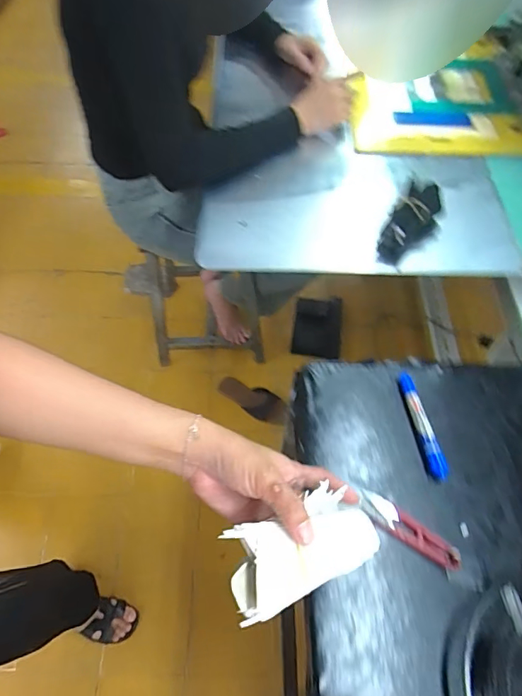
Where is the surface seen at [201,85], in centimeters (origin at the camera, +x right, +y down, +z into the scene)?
(-10.5, -46.7, 80.0)

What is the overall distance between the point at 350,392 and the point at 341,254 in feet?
1.051

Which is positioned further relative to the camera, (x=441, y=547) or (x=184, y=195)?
(x=184, y=195)

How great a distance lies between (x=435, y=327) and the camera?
150.5 centimetres

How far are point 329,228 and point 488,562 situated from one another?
0.556 m

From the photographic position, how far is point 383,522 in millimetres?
514

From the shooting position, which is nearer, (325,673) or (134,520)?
(325,673)

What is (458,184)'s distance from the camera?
2.420 ft

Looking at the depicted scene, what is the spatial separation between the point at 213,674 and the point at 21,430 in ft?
3.235

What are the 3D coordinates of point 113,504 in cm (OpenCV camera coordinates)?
(-40.7, 43.2, 123.7)

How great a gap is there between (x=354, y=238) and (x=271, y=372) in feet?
2.292

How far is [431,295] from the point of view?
4.740ft

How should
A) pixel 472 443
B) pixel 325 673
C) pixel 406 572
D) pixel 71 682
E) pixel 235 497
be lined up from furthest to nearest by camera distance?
pixel 71 682 → pixel 472 443 → pixel 406 572 → pixel 325 673 → pixel 235 497

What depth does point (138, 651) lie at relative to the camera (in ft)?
3.515

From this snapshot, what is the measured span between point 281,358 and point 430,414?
2.798ft

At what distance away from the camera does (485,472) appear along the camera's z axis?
54.9 centimetres

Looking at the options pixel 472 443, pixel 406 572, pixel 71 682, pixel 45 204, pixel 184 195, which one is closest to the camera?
pixel 406 572

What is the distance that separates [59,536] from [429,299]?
1293mm

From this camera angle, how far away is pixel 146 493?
125.2 centimetres

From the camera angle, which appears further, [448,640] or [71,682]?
[71,682]

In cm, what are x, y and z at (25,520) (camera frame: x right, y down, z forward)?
(-62.5, 45.8, 118.8)

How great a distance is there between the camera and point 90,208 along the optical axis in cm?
178.5

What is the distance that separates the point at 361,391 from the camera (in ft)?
1.956
